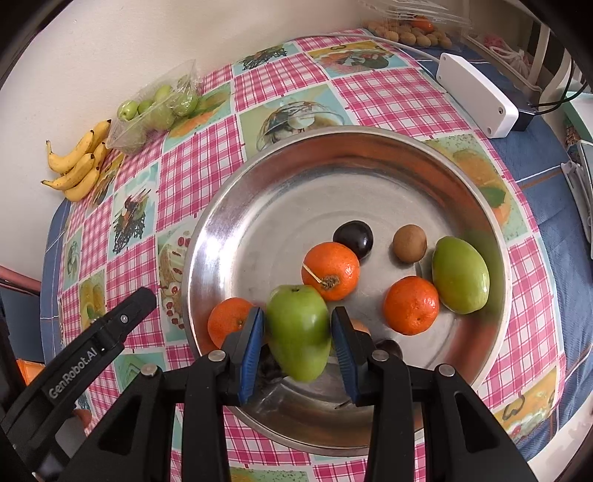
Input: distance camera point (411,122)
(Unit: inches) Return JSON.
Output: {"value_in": 7.0}
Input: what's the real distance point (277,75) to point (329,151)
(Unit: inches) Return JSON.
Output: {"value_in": 7.7}
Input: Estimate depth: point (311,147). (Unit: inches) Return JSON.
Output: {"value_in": 6.5}
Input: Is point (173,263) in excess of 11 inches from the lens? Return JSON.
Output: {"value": false}
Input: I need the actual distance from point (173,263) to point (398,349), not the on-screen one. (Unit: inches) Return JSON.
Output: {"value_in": 8.4}
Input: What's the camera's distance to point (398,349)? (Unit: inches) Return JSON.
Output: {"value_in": 5.0}
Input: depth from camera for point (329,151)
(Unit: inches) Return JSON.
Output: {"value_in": 6.6}
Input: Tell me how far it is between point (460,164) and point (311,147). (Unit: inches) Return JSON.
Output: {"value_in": 5.5}
